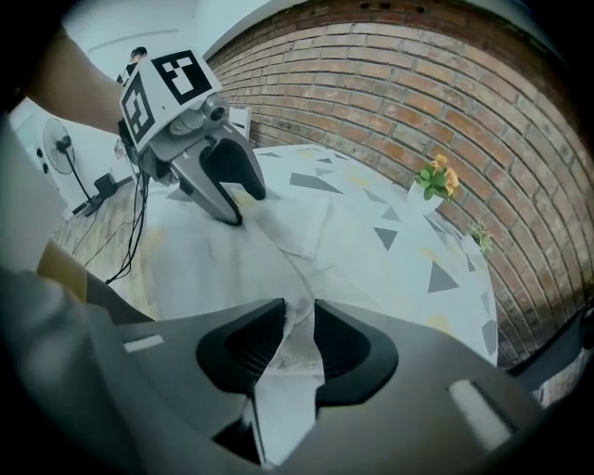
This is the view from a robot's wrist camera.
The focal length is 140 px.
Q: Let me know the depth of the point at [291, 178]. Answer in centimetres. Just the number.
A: 28.6
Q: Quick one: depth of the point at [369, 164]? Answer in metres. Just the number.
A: 0.443
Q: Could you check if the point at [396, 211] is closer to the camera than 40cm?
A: Yes
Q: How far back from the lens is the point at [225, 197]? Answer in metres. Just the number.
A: 0.137
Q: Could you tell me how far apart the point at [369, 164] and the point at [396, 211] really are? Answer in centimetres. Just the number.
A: 25.5
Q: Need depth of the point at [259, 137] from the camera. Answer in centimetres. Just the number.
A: 80.3
